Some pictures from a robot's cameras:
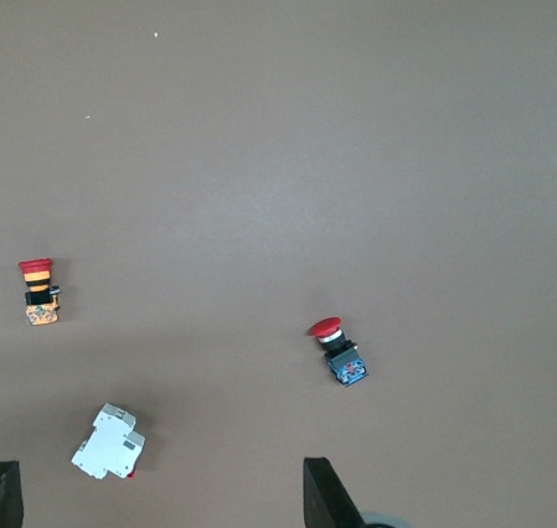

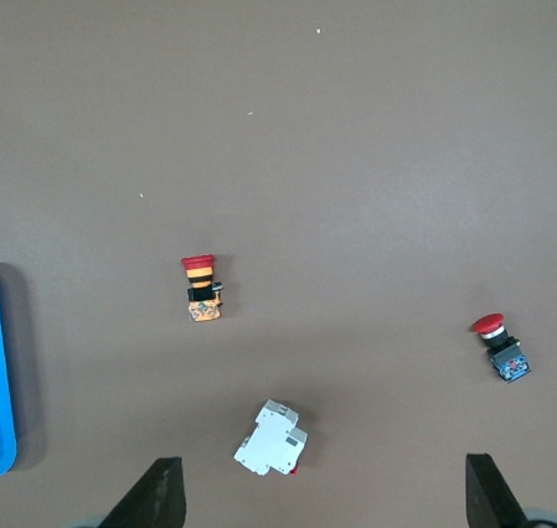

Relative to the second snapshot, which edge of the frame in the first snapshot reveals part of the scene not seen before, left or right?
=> right
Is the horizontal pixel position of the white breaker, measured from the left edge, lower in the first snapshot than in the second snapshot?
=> yes
